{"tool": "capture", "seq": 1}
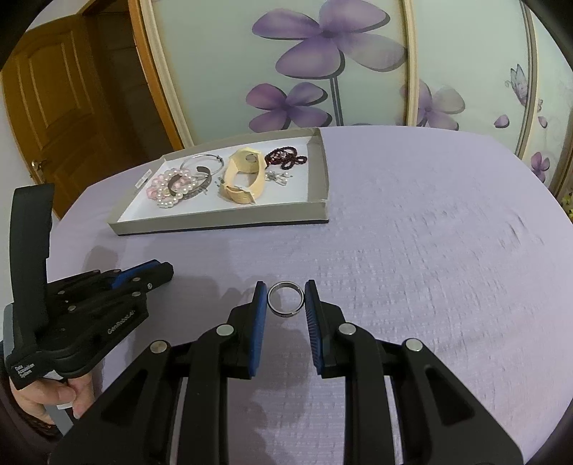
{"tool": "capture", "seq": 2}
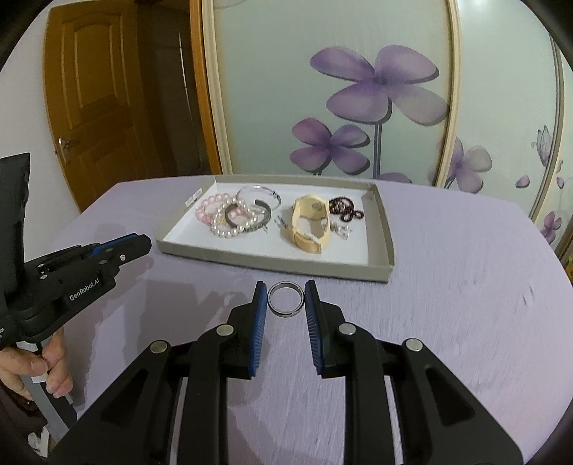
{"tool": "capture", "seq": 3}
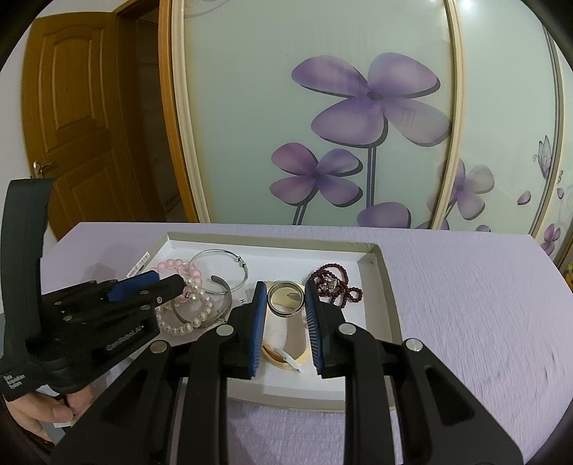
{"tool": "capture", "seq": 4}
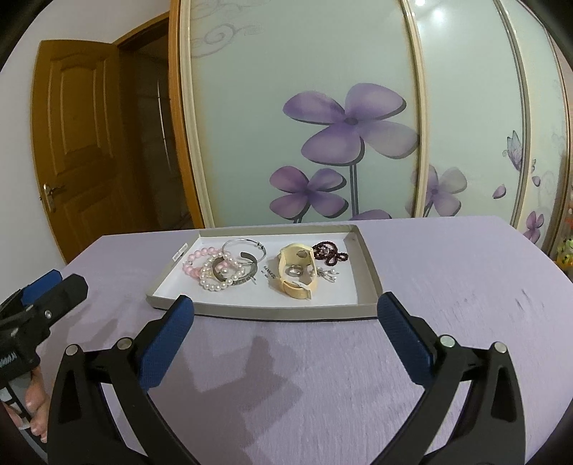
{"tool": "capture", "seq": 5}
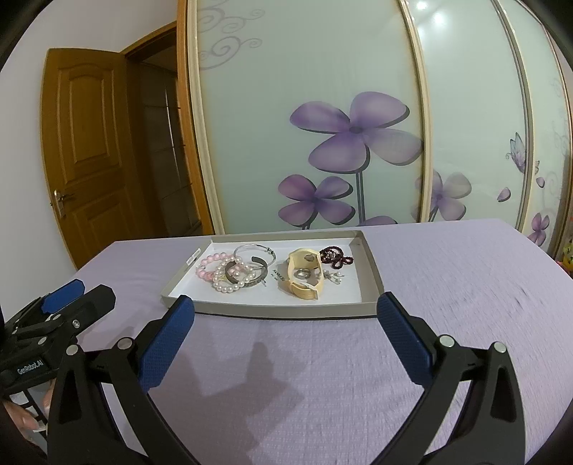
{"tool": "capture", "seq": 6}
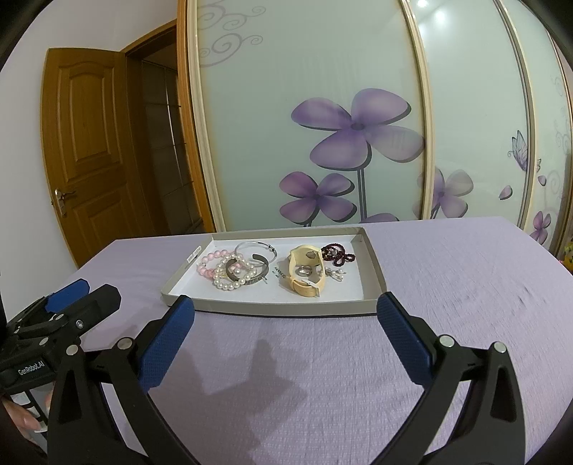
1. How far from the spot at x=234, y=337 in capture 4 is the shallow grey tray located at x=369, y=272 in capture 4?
18.7 cm.
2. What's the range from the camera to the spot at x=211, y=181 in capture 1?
30.0 cm.
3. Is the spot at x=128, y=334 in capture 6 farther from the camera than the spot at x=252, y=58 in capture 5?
No.
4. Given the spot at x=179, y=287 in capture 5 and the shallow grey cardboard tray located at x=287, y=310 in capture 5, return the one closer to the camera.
The shallow grey cardboard tray located at x=287, y=310 in capture 5.
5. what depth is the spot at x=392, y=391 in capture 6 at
14.1 cm.
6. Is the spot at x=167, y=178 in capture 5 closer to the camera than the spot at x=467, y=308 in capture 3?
No.
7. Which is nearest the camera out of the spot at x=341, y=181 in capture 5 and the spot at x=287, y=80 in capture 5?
The spot at x=287, y=80 in capture 5.
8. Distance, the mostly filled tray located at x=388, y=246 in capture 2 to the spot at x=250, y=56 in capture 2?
69.6 cm.
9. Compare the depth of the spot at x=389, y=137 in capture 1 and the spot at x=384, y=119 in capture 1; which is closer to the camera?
The spot at x=389, y=137 in capture 1.
